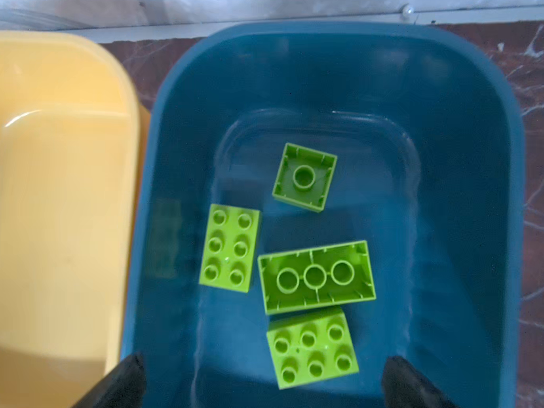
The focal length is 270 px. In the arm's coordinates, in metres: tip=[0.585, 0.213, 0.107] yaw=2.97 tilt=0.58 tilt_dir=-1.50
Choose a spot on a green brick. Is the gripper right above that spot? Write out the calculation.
Green brick: pixel (308, 340)
Spot straight below the gripper: (276, 310)
Offset right in the picture ≈ 0.019 m
Offset up in the picture ≈ -0.012 m
Picture right, in the arm's axes = (cos(yaw), sin(yaw)) = (cos(2.97), sin(2.97)) = (-0.985, 0.171)
Picture up, in the arm's axes = (-sin(yaw), cos(yaw)) = (-0.171, -0.985)
Move = offset right × picture right + offset up × picture up = 0.019 × (-0.985, 0.171) + (-0.012) × (-0.171, -0.985) = (-0.017, 0.015) m
New position = tip + move = (0.585, 0.213) + (-0.017, 0.015) = (0.568, 0.228) m
Length of the move = √((-0.017)² + 0.015²) = 0.023 m
Lined up (within 0.02 m)? 0.023 ≥ 0.02, so no
